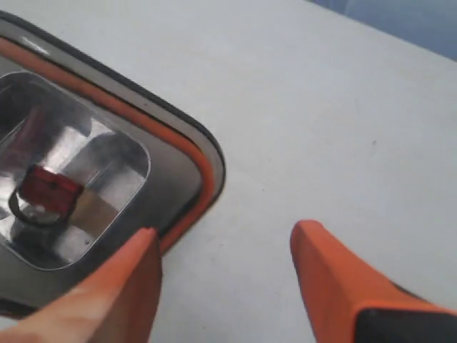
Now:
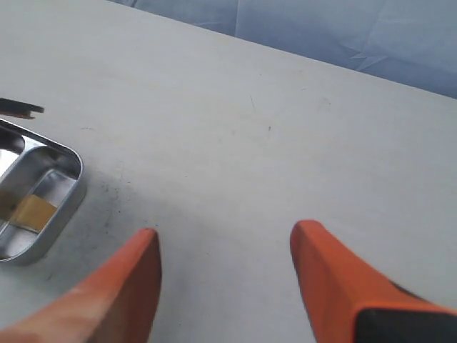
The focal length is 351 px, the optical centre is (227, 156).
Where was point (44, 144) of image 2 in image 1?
[113, 132]
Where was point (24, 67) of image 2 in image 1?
[102, 34]
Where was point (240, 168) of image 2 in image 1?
[330, 189]
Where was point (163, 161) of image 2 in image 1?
[239, 166]
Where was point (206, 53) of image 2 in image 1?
[304, 37]
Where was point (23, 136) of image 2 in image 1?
[91, 118]
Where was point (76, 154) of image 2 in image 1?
[144, 150]
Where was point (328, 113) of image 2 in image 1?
[453, 132]
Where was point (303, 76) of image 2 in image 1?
[424, 78]
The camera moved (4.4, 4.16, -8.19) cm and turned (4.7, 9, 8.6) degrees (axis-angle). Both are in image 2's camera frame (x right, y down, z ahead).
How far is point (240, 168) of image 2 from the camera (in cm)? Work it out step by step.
Match in image 1: (330, 189)
Lens distortion: small
With the camera's turn undone = (330, 189) rotated by (-4.7, -9, -8.6) degrees = (279, 205)
Parallax in x = 279 - 240 = 39 px
Pixels from centre = 279 - 227 = 52 px
Depth = (focal length · move right - pixels from centre · move ahead) / parallax = (351 · 4.4 - 52 · (-8.19)) / 39 = (1544.4 - (-425.88)) / 39 = 1970.28 / 39 = 50.5 cm
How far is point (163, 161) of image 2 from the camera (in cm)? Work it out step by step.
Match in image 1: (239, 166)
Lens distortion: small
With the camera's turn undone = (239, 166) rotated by (-4.7, -9, -8.6) degrees = (187, 197)
Parallax in y = 197 - 161 = 36 px
Pixels from centre = 197 - 156 = 41 px
Depth = (focal length · move down - pixels from centre · move ahead) / parallax = (351 · 4.16 - 41 · (-8.19)) / 36 = (1460.16 - (-335.79)) / 36 = 1795.95 / 36 = 49.9 cm
